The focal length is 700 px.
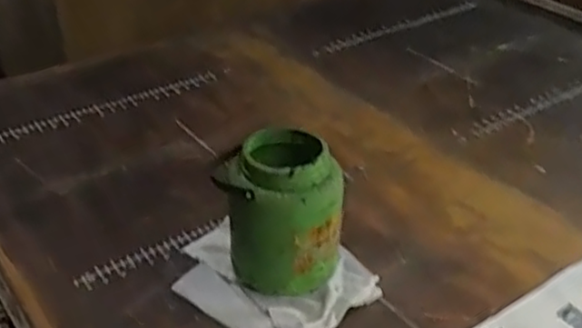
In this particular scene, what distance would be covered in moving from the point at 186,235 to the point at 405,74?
2.795 ft

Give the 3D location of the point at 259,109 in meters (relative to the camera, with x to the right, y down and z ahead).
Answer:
(-0.079, -0.135, 1.761)

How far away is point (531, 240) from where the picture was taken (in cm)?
116.4

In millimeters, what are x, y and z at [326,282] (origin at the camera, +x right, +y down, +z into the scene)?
(53, 177, 1044)

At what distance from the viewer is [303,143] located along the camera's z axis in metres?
0.99

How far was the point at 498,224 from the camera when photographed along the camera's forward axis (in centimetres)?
121.1

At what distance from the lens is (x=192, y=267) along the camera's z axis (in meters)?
1.10

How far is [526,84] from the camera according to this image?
1.72 m

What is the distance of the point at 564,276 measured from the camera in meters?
1.09

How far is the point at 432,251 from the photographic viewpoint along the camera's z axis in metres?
1.15

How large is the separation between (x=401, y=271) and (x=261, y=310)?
0.24m

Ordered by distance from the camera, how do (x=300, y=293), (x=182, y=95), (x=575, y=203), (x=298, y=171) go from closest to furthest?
(x=298, y=171), (x=300, y=293), (x=575, y=203), (x=182, y=95)

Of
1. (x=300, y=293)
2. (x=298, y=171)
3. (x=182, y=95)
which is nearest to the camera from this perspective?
(x=298, y=171)

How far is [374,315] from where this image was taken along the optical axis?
1015 mm

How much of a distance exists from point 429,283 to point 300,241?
0.25 m

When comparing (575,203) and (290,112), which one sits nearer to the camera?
(575,203)

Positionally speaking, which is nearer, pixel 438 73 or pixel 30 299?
pixel 30 299

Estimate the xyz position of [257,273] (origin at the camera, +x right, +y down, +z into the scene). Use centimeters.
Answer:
(-4.9, 15.8, 101.3)

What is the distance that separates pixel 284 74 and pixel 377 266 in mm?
759

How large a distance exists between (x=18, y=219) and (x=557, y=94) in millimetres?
1168

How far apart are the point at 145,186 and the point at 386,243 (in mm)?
444

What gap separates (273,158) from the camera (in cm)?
100.8

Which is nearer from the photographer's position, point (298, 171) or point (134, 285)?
point (298, 171)
